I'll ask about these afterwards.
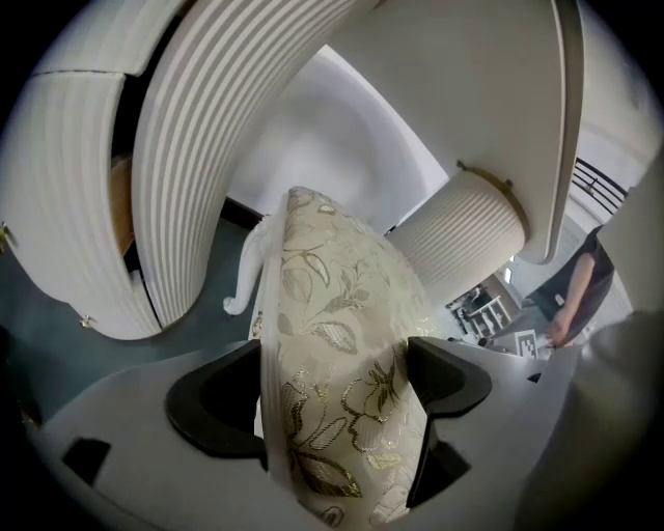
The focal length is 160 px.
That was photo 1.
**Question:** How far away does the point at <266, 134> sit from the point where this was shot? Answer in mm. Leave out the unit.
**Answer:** 414

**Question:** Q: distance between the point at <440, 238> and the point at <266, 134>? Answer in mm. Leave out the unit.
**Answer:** 618

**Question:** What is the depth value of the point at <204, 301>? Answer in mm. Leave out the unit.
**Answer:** 348

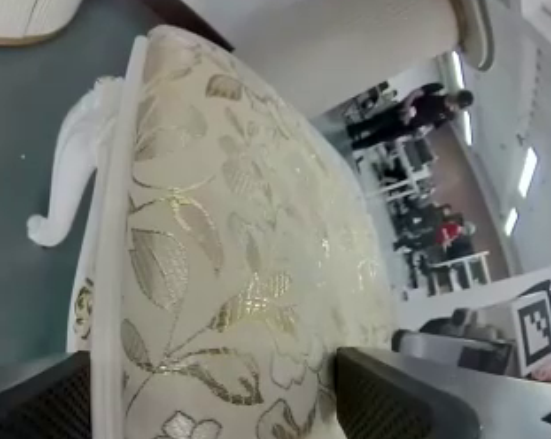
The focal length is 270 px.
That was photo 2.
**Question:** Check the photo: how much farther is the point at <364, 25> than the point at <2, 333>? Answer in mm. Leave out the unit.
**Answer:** 293

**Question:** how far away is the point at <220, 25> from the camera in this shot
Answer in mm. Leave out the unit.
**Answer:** 816

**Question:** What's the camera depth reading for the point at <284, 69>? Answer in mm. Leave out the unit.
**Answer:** 580

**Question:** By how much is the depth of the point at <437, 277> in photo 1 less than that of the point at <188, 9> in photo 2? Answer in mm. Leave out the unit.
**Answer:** 381

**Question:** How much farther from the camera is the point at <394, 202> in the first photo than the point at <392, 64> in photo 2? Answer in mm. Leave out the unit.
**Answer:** 98

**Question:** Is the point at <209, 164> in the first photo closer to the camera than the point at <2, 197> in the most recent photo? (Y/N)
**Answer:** Y

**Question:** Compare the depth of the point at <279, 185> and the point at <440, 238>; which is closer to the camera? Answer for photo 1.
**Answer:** point at <440, 238>

